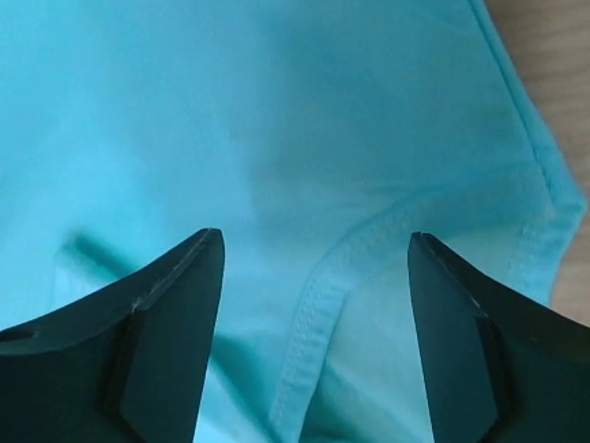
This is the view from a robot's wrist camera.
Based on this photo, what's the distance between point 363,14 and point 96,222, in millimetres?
roughly 137 mm
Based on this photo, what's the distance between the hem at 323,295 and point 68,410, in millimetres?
roughly 131 mm
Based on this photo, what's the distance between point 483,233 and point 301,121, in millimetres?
roughly 64 mm
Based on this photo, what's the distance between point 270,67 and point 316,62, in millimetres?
roughly 15 mm
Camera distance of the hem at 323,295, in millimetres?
roughly 191 mm
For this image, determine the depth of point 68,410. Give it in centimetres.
roughly 6.5 cm
